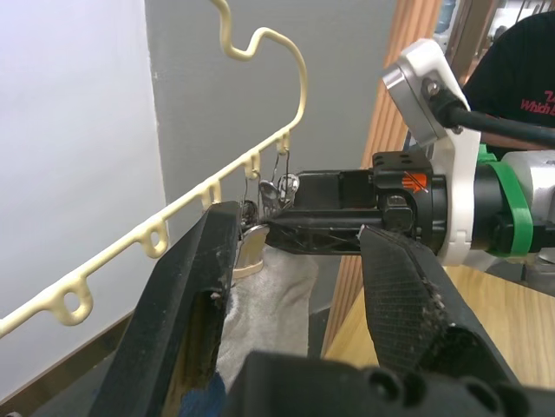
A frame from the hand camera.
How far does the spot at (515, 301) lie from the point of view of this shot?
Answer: I'd say 43.1 centimeters.
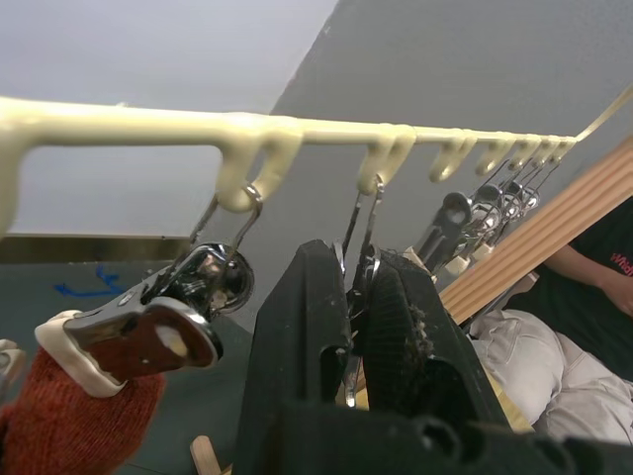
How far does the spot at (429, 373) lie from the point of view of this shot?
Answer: I'd say 6.4 centimeters.
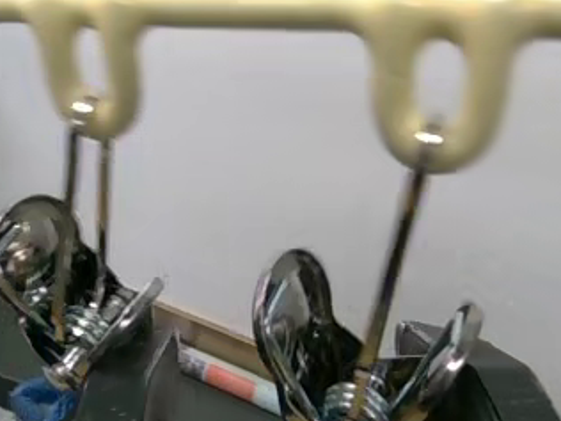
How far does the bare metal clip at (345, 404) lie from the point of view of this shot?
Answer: I'd say 8.4 centimeters.
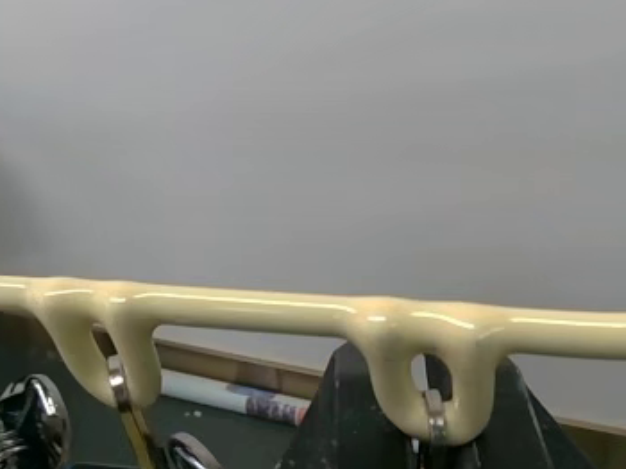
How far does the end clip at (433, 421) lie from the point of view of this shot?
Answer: I'd say 7.2 centimeters.
